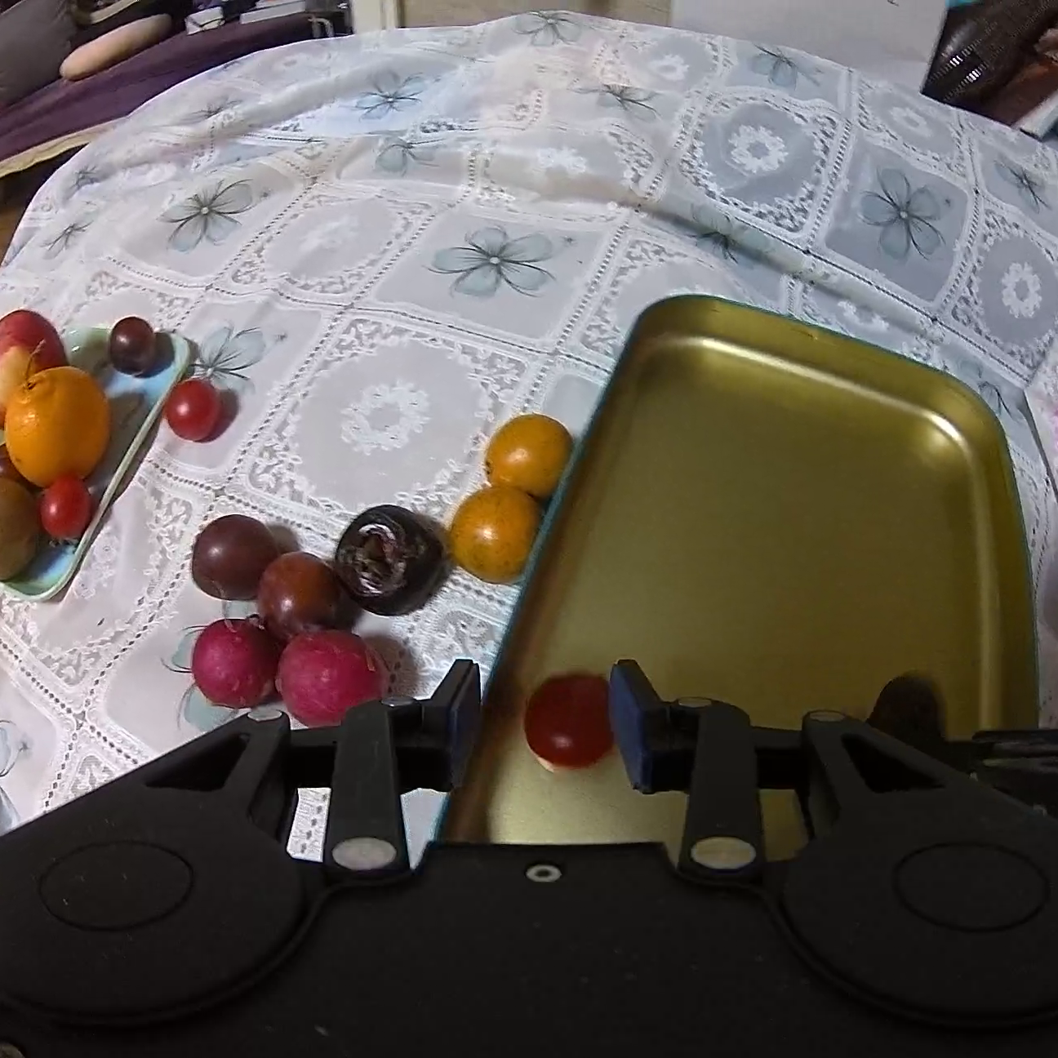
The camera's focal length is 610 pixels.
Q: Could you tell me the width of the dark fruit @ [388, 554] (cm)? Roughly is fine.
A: 4
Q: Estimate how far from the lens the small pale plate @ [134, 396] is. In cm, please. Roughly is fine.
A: 31
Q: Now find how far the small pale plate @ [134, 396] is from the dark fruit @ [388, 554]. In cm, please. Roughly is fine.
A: 24
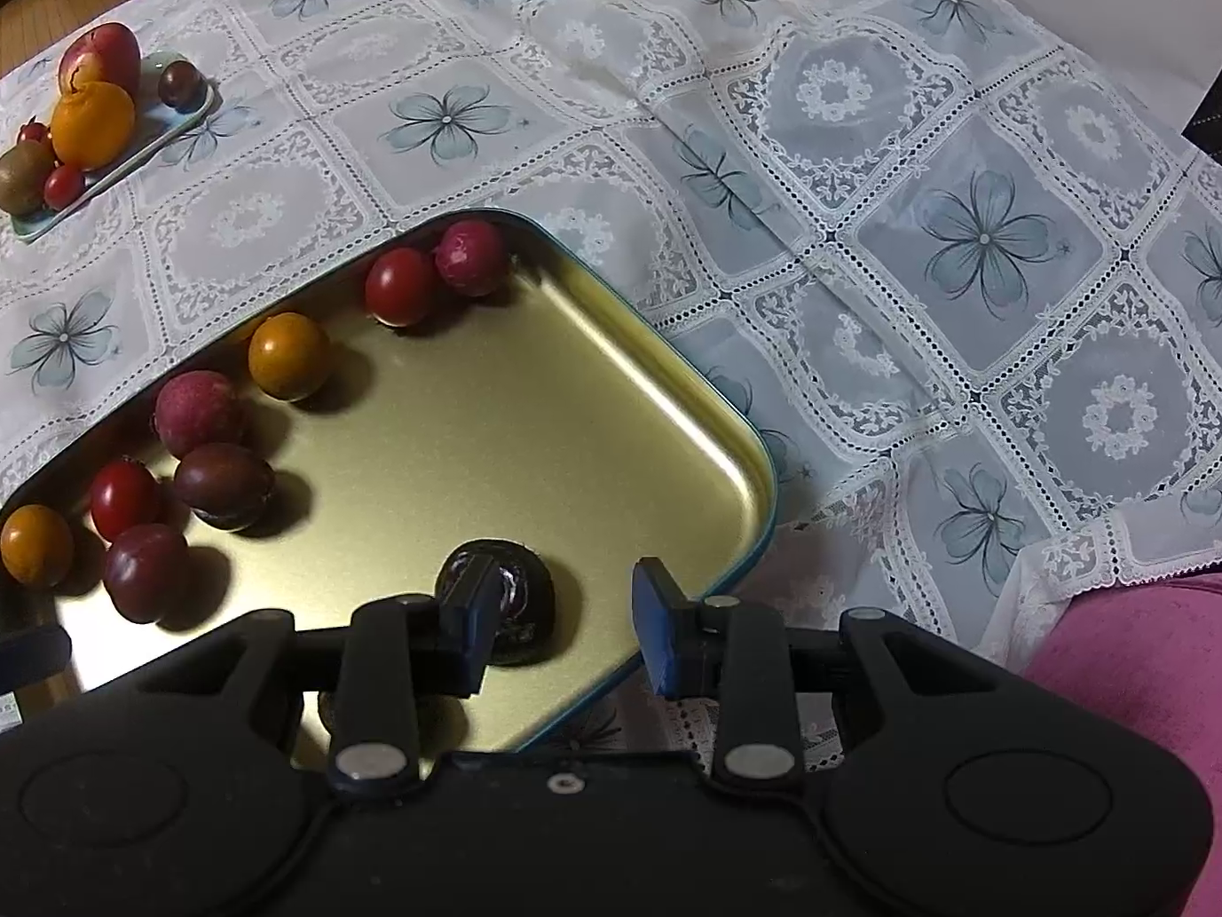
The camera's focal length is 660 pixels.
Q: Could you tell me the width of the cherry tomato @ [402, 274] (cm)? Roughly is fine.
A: 3
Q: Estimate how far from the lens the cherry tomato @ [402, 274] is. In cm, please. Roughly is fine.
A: 29
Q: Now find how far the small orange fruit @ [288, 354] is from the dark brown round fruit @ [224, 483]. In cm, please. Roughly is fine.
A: 6
